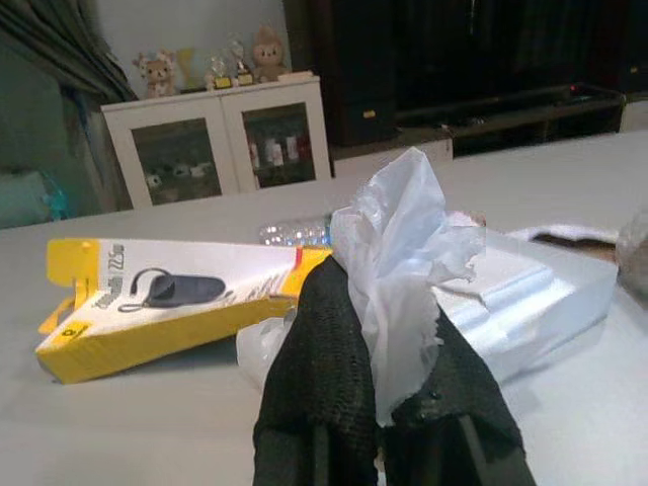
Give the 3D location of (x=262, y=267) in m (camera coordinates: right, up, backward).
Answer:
(-0.048, -0.017, -0.300)

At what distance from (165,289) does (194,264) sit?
0.027 meters

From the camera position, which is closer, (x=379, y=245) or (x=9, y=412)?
(x=379, y=245)

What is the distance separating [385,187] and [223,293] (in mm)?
222

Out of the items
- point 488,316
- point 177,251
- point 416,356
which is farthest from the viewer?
point 177,251

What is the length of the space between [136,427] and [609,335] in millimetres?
270

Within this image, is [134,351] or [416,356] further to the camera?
[134,351]

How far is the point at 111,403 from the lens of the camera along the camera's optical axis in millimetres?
233

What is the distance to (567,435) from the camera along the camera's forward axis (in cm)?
17.8

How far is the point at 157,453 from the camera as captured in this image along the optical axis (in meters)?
0.198

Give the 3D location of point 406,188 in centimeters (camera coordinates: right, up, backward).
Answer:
(1.6, 1.2, -8.5)

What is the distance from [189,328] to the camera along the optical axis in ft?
0.788

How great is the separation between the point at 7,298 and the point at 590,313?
477 mm

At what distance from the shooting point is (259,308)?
0.231 meters

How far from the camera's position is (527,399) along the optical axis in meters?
0.200

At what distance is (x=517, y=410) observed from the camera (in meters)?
0.194

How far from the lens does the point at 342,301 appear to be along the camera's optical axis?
72mm

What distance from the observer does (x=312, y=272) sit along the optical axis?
0.285 ft

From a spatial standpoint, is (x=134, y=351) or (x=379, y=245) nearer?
(x=379, y=245)

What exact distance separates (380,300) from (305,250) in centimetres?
24.4

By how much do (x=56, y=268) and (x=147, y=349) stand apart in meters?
0.107

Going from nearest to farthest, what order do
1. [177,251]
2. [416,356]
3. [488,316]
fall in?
1. [416,356]
2. [488,316]
3. [177,251]

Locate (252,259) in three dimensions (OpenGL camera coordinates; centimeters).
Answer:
(-5.6, -1.1, -30.3)
